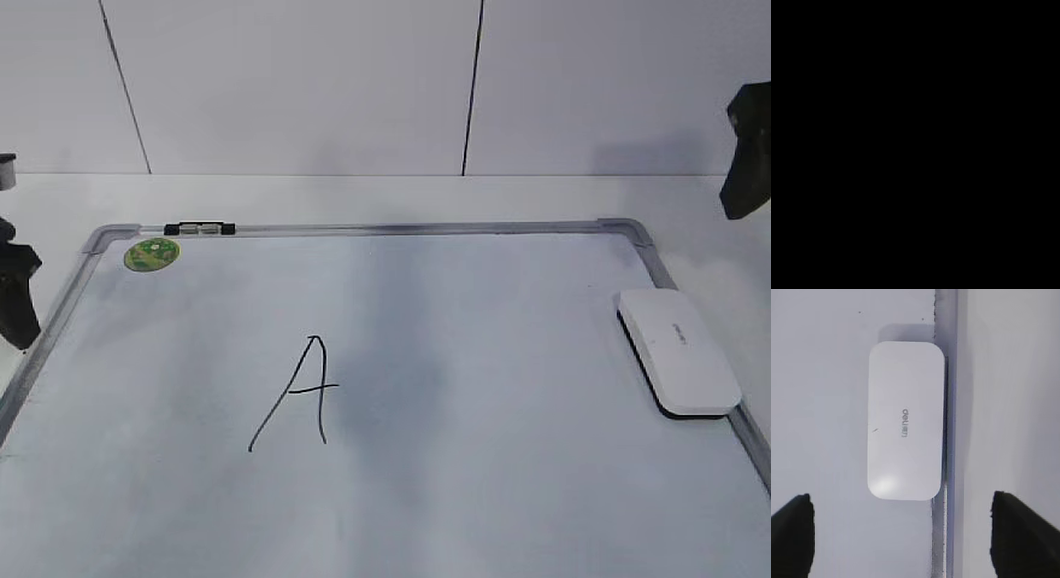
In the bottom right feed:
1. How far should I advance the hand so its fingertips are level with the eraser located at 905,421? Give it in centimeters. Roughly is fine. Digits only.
16
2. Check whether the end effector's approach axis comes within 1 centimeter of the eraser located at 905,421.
No
